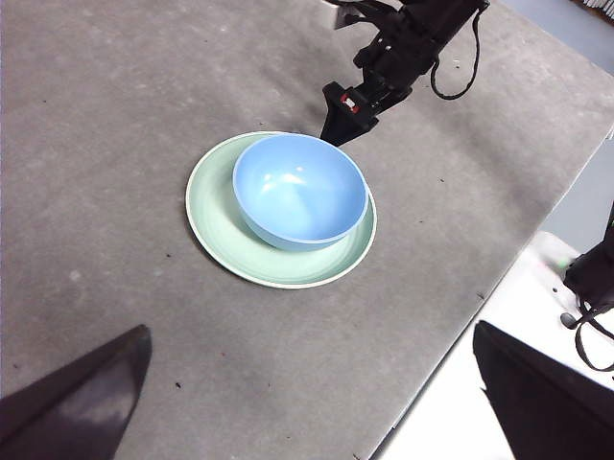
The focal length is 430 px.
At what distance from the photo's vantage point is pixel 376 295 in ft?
1.460

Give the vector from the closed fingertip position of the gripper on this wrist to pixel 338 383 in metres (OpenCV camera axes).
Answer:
(0.020, 0.106, 0.263)

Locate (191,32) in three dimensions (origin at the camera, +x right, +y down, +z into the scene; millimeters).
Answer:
(-169, -274, 603)

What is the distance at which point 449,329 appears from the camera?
442 mm

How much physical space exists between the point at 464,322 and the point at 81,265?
1.225 ft

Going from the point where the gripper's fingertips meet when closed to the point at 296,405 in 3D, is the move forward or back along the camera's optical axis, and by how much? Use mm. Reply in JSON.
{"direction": "forward", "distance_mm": 246}

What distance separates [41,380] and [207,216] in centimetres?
35.2

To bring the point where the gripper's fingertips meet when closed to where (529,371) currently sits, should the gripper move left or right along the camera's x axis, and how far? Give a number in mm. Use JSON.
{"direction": "right", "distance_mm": 45}

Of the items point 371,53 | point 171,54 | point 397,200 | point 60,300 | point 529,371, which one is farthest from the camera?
point 171,54

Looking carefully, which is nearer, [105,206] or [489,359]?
[489,359]

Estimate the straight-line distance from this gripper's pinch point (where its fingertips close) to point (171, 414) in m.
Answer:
0.273

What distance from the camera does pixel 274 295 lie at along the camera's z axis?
1.373 ft

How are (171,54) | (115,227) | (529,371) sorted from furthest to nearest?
(171,54) → (115,227) → (529,371)

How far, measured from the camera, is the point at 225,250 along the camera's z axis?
0.421 m

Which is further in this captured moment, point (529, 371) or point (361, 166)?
point (361, 166)

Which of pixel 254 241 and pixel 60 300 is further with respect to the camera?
pixel 254 241

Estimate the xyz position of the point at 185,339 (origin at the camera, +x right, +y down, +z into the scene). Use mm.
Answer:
(-111, 94, 376)

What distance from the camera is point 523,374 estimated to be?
0.314 feet

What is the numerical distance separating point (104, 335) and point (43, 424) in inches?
12.33

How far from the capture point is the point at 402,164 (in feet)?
1.830

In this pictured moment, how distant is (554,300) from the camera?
1.596 feet

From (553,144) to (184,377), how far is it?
0.600 meters

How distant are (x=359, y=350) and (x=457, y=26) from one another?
1.047 ft

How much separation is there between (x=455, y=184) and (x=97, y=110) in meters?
0.435

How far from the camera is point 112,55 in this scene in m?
0.544

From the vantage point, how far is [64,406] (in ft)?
0.283

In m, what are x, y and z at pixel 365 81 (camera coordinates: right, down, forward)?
(0.054, -0.159, 0.466)
